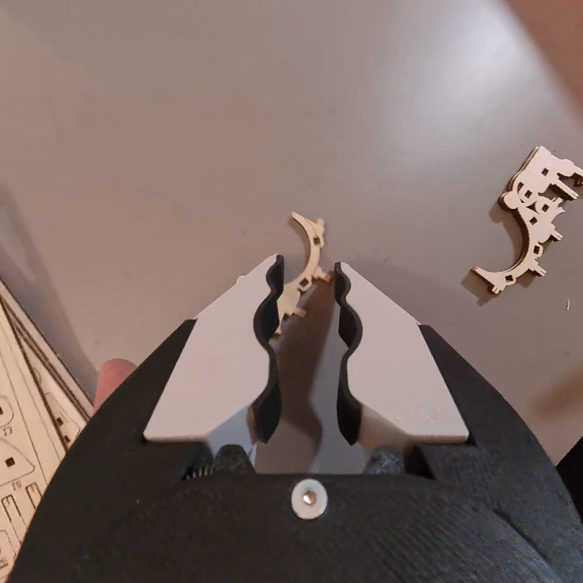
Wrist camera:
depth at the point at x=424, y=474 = 2.3 inches
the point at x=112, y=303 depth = 6.1 inches
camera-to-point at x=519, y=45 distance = 6.5 inches
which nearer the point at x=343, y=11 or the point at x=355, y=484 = The point at x=355, y=484
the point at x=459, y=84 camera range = 6.4 inches
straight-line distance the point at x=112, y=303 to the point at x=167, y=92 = 4.4 inches
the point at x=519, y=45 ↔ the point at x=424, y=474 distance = 9.2 inches
